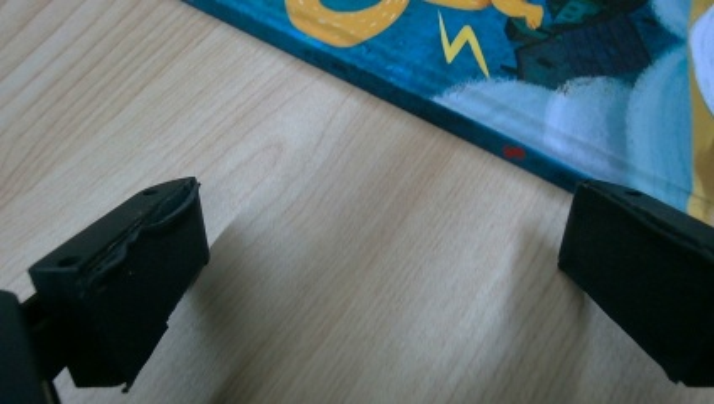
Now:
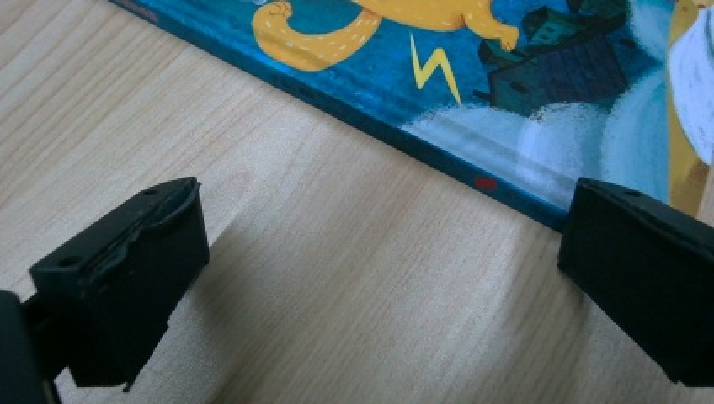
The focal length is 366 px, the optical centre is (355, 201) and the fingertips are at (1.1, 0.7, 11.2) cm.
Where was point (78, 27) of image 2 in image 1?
[113, 6]
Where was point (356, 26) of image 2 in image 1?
[386, 4]
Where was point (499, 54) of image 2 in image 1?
[525, 32]
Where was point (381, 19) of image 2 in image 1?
out of view
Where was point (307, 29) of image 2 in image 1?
[339, 7]
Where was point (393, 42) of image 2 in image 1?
[422, 20]
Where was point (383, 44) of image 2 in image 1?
[412, 21]
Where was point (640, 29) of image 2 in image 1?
[662, 8]
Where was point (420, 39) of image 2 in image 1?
[448, 17]
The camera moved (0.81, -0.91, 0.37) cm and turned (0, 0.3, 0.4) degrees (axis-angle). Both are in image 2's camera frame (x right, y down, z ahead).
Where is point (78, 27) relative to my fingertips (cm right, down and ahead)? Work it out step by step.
In image 1: (113, 6)
Lens distortion: small
Without the rotation = (113, 6) rotated by (0, -0.3, -0.4) degrees = (109, 7)
Shift in x = 109 − 78 = 31 px
Pixels from centre = 109 − 355 = -246 px
Depth = (focal length × move right − pixels from centre × move ahead) ÷ shift = (366 × 0.81 − (-246) × 0.37) ÷ 31 = (296.46 − (-91.02)) ÷ 31 = 387.48 ÷ 31 = 12.5 cm
Right of the camera ≈ -9.6 cm
Down from the camera ≈ -6.0 cm
From the fingertips = (right, down, depth) − fingertips = (-9.6, -6.0, 12.5) − (1.1, 0.7, 11.2) = (-10.7, -6.7, 1.3) cm
Between the fingers? no
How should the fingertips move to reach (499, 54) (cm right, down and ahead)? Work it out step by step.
In image 1: (525, 32)
Lens distortion: small
Without the rotation = (525, 32) rotated by (0, -0.3, -0.4) degrees = (521, 31)
Shift in y = 31 − 54 = -23 px
Pixels from centre = 31 − 201 = -170 px
Depth = (focal length × move down − pixels from centre × move ahead) ÷ shift = (366 × (-0.91) − (-170) × 0.37) ÷ (-23) = (-333.06 − (-62.9)) ÷ (-23) = -270.16 ÷ (-23) = 11.7 cm
Right of the camera = (x − centre x) × depth ÷ focal length = (499 − 355) × 11.7 ÷ 366 = 4.6 cm
Down from the camera = (y − centre y) × depth ÷ focal length = (54 − 201) × 11.7 ÷ 366 = -4.7 cm
From the fingertips = (right, down, depth) − fingertips = (4.6, -4.7, 11.7) − (1.1, 0.7, 11.2) = (3.5, -5.4, 0.5) cm
Between the fingers? no
